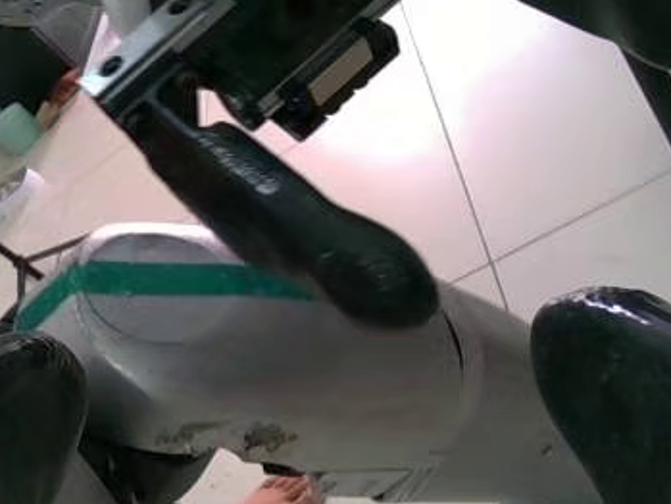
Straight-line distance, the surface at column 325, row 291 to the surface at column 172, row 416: 120 millimetres.
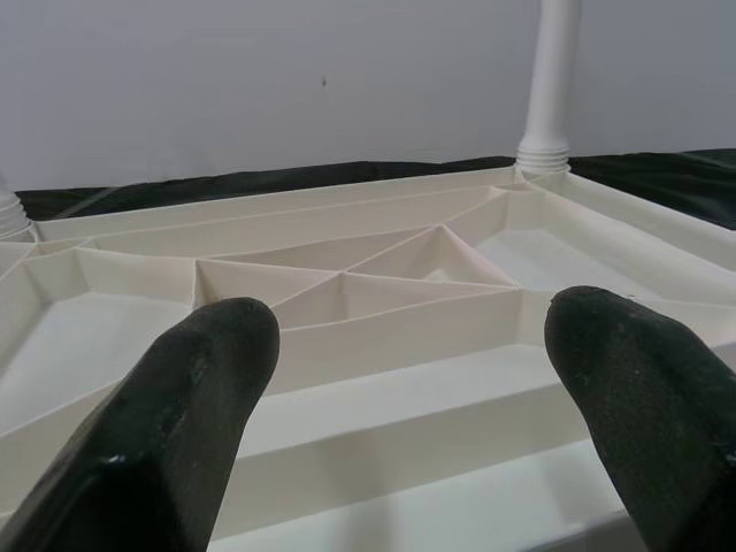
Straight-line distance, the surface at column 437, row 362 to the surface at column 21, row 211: 305 millimetres.
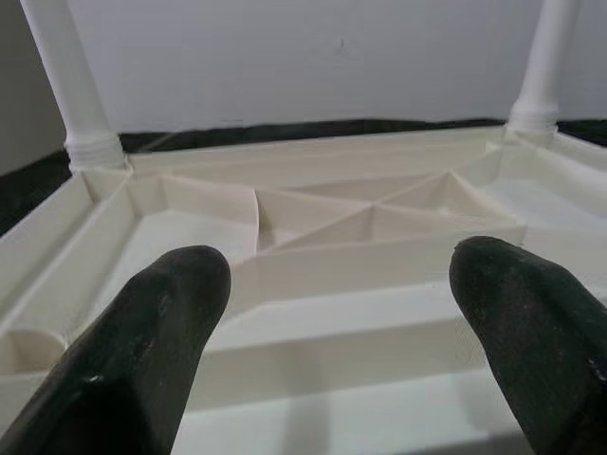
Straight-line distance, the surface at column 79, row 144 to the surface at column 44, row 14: 100 millimetres.
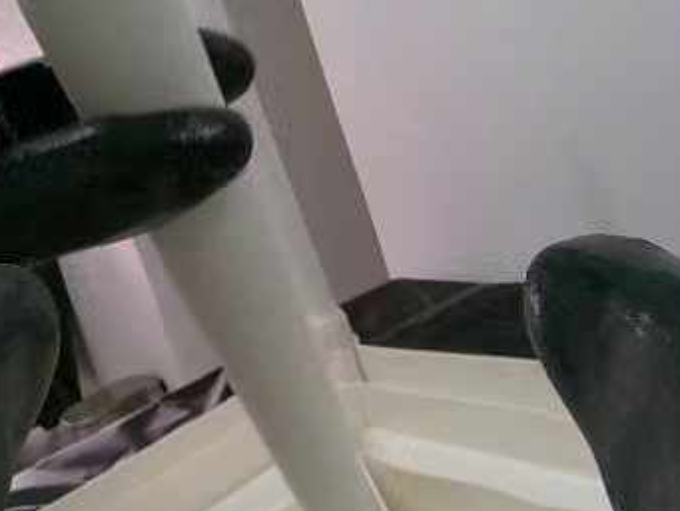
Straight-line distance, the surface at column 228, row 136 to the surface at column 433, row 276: 712 millimetres.
